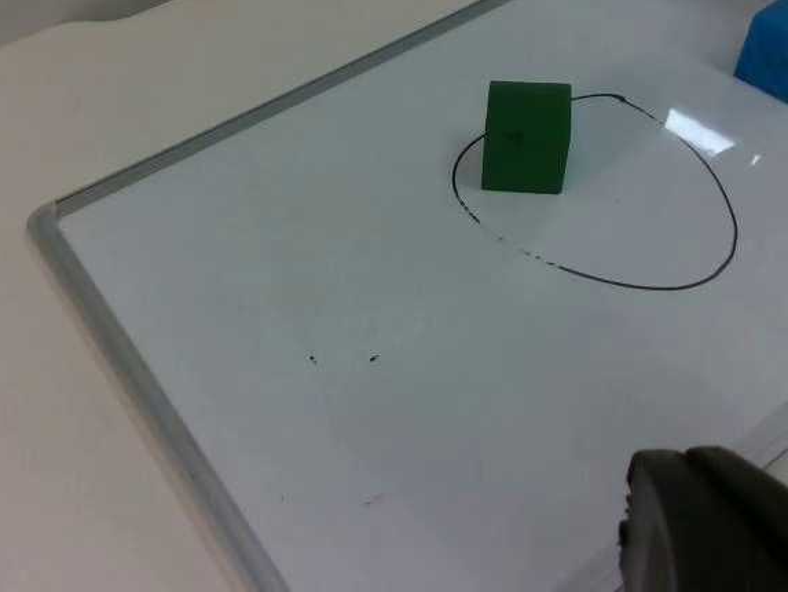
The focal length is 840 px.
Dragging the blue cube at 763,48 to the right in the image: toward the centre or away from the centre? -> Away from the centre.
Assuming the lens faces south, is the blue cube at 763,48 west or east of the green cube at 527,138? -> West.
Sorting the blue cube at 763,48 and the green cube at 527,138 by pixel row counted from the top, largest first, which ends up first in the list: the blue cube at 763,48 or the green cube at 527,138? -> The green cube.
Suppose a fan blew on the green cube at 527,138 from the side that faces the centre of the picture. Which way would it get pushed, right or left? -> Right.
Trimming the image from the bottom edge upward, which of the blue cube at 763,48 or the green cube at 527,138 stays visible longer? -> The blue cube.
